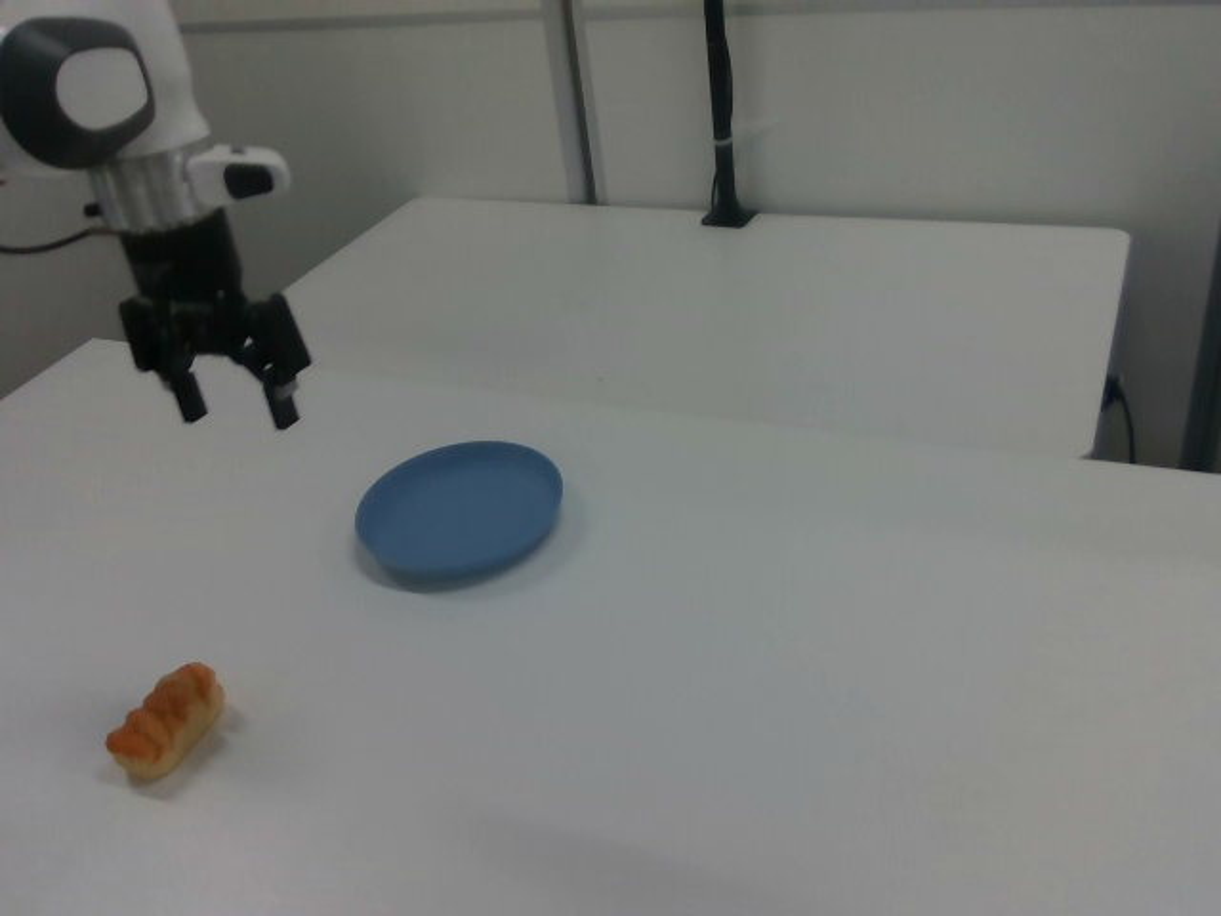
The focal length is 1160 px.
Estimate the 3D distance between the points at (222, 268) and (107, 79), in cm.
15.9
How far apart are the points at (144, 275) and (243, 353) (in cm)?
8.6
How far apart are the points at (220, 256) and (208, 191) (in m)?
0.049
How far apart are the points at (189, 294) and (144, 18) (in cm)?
18.3
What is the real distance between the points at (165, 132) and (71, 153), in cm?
8.8
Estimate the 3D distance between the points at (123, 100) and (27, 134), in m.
0.064
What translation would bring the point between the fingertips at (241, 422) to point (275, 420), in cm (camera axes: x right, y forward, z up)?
3.7, -3.3, 0.0
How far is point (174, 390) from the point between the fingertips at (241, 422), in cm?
5.7
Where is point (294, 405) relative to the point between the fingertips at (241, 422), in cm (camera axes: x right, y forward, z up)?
4.9, -2.8, 1.2
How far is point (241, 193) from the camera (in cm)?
80.9
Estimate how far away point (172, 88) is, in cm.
77.1
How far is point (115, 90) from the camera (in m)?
0.708
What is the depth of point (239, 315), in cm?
83.9
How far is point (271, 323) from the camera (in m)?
0.830
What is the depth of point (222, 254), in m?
0.826
